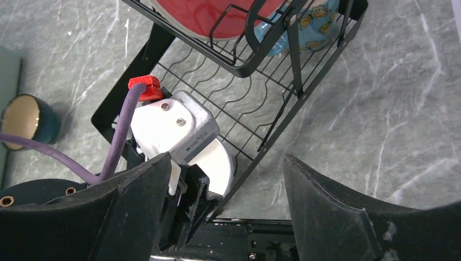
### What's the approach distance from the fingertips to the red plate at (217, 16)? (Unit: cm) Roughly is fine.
8 cm

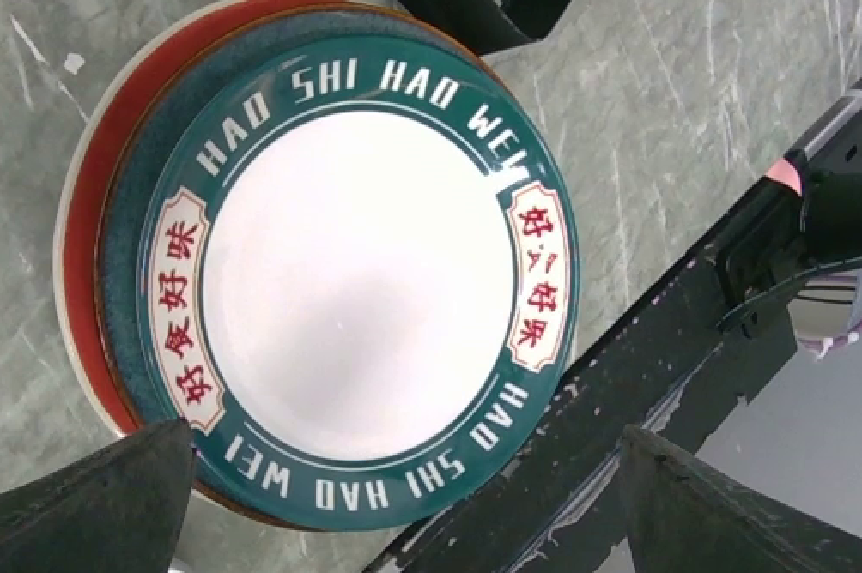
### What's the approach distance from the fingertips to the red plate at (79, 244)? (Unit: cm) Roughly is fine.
10 cm

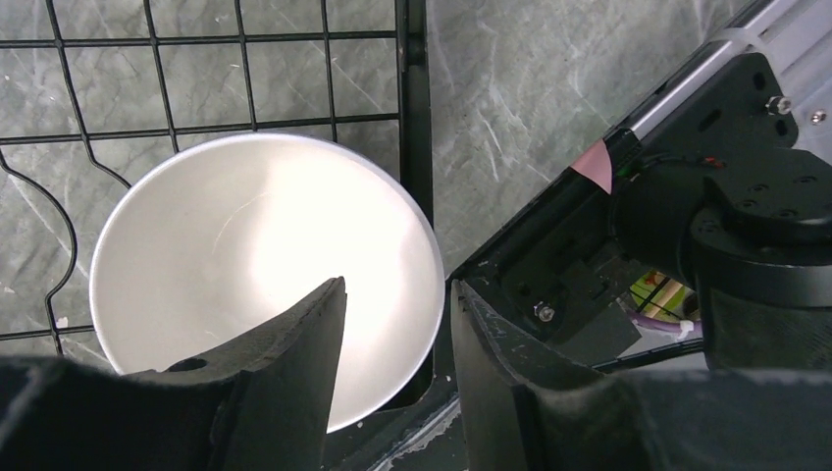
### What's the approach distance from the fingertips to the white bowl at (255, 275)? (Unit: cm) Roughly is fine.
3 cm

